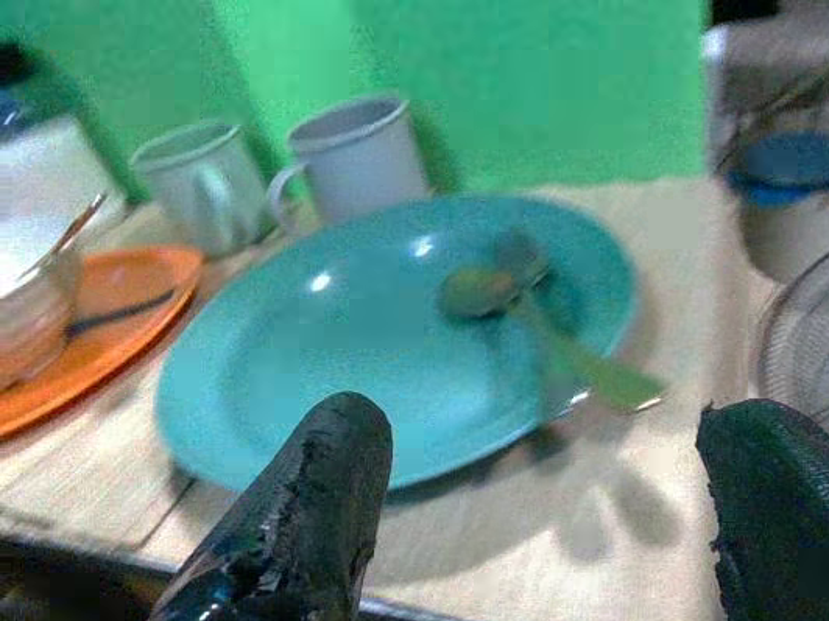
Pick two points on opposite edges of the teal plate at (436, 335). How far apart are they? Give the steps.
True size ≈ 21.2 cm
Edges: (160, 424), (634, 272)
Size in the image = √((634 - 160)² + (424 - 272)²) = 498 px
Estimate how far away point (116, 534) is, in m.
0.26
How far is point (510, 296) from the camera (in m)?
0.32
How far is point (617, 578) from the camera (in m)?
0.20
